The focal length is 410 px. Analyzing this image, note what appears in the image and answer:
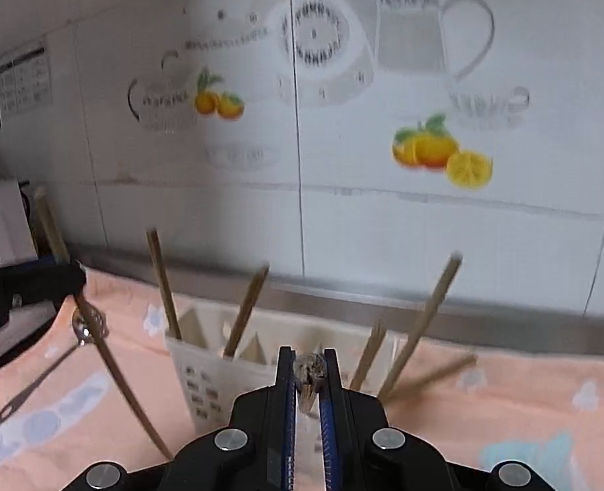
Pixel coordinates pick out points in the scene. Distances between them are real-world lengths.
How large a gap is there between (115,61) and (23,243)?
0.309 m

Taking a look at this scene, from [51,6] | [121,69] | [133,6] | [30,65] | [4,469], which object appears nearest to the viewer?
[4,469]

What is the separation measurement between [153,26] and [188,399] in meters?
0.424

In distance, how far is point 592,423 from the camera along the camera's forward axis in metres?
0.347

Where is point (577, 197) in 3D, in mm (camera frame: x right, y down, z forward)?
(268, -49, 334)

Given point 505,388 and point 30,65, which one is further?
point 30,65

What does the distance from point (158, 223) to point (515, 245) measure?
1.456 ft

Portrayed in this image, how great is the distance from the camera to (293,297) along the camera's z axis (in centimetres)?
46.5

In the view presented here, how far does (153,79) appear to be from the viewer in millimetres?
452

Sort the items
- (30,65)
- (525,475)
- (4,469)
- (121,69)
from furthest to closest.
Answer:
(30,65), (121,69), (4,469), (525,475)

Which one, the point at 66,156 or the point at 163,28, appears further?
the point at 66,156

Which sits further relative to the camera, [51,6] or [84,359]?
[84,359]

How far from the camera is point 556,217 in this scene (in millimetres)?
350

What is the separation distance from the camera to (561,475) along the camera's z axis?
30.5 centimetres

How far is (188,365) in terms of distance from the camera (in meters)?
0.337

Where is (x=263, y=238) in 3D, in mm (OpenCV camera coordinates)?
(-45, -8, 484)

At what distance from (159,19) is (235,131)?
17.4 cm

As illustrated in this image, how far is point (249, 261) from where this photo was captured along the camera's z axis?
50.5 centimetres

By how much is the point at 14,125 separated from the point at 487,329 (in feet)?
2.623

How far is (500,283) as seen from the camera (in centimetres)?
39.8

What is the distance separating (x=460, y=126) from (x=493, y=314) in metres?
0.195

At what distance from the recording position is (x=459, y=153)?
0.366 m

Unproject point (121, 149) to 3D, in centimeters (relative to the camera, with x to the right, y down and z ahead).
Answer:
(-24.7, -13.2, 51.3)
